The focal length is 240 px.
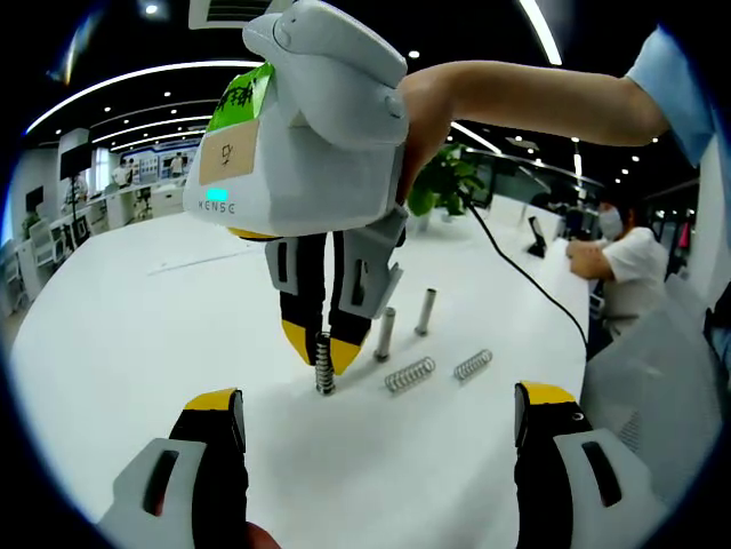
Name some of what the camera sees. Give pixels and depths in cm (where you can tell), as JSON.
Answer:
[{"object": "green plant", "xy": [448, 183], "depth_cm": 61.3}, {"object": "seated person", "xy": [623, 276]}]

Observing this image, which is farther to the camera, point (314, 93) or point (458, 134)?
point (458, 134)

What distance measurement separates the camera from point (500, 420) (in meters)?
0.175

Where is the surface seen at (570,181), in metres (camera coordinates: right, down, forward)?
(4.319, -2.144, 3.792)

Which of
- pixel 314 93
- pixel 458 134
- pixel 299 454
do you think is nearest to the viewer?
pixel 314 93

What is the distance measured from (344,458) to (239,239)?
523mm

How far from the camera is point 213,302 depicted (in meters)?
0.281

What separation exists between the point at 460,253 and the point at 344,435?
1.781 feet

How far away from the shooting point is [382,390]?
0.205 meters

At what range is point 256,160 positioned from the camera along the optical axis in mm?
51

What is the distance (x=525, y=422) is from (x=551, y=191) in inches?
227.02

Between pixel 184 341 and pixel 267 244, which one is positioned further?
pixel 184 341

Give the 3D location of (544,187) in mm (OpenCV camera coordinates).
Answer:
(3723, -2010, 4171)

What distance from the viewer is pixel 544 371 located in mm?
234

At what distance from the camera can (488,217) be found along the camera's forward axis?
1.297 metres

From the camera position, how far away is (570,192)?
12.284 ft

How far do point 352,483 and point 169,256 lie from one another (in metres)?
0.532

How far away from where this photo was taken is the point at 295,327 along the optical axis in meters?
0.162
